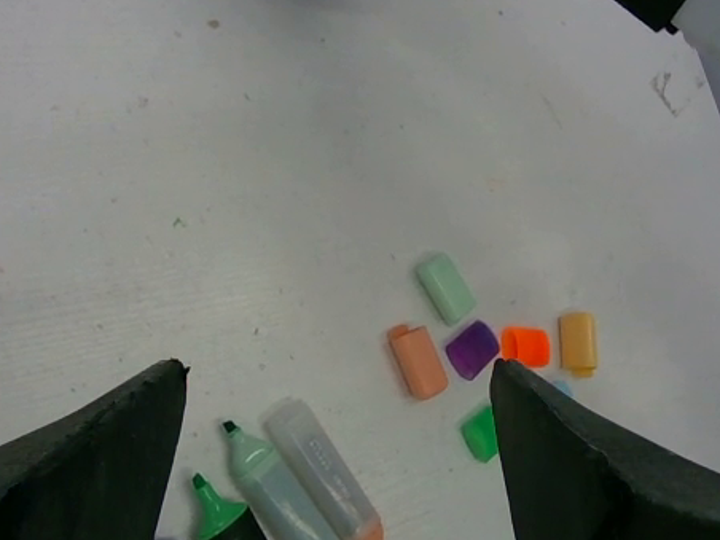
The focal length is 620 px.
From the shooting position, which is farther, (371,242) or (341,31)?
(341,31)

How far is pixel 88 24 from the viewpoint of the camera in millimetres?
327

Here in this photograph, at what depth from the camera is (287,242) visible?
0.355m

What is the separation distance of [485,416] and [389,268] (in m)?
0.109

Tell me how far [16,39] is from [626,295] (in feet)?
1.467

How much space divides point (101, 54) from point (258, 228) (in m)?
0.121

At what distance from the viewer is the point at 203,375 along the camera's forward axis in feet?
1.030

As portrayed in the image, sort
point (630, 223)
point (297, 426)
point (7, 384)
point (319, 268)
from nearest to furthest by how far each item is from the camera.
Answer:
point (7, 384) → point (297, 426) → point (319, 268) → point (630, 223)

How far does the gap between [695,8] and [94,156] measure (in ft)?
0.907

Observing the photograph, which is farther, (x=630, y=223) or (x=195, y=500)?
(x=630, y=223)

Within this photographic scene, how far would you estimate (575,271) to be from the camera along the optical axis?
468 millimetres

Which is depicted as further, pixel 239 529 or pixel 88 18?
pixel 88 18

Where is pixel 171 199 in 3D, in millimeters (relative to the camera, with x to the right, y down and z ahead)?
(-98, -37, 327)

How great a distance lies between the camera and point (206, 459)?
305 millimetres

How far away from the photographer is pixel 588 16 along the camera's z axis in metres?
0.560

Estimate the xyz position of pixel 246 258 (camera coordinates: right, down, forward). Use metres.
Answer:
(-0.062, -0.006, 0.340)

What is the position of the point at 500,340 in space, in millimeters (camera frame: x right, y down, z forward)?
(95, 47, 414)

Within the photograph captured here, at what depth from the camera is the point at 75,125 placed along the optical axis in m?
0.312

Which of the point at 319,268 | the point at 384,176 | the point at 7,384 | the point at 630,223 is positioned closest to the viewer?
the point at 7,384

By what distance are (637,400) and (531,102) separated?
24.7cm

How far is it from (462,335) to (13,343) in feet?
0.805

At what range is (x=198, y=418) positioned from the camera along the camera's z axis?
1.010ft

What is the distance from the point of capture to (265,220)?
351 millimetres
